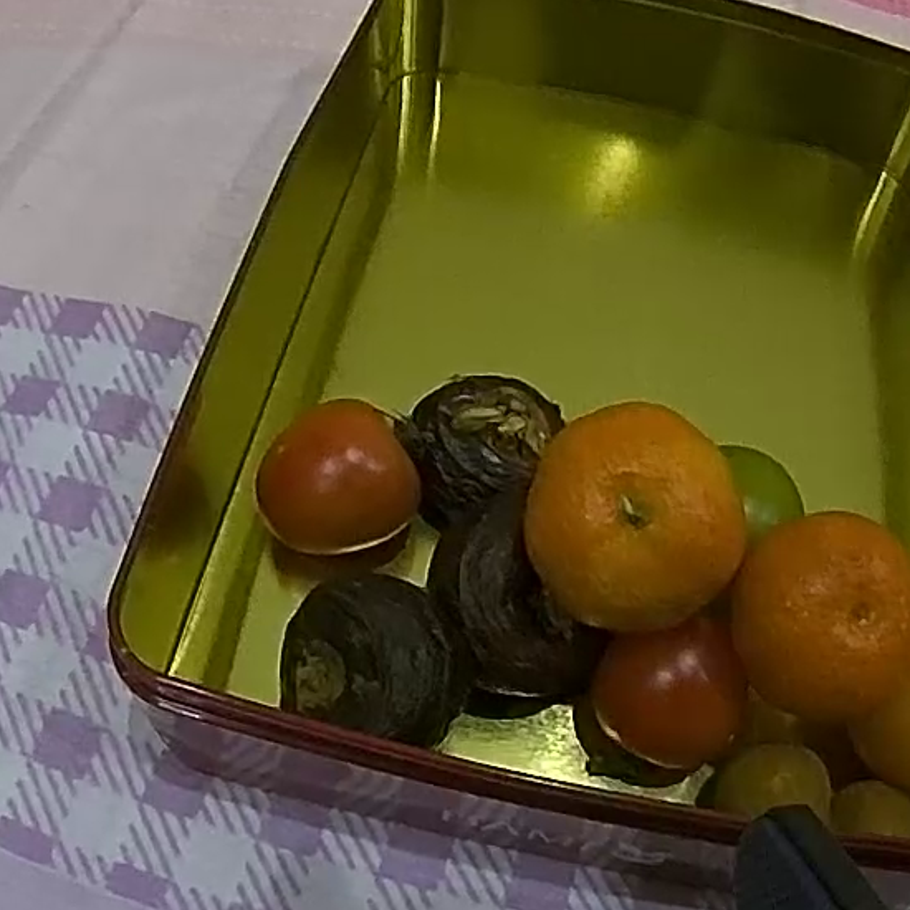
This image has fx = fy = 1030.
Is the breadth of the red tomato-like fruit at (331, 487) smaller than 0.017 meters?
no
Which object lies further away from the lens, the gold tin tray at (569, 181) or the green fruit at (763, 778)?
the gold tin tray
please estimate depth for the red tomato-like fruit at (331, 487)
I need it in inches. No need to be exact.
8 inches
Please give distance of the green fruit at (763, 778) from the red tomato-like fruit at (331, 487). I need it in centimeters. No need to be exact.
10 centimeters
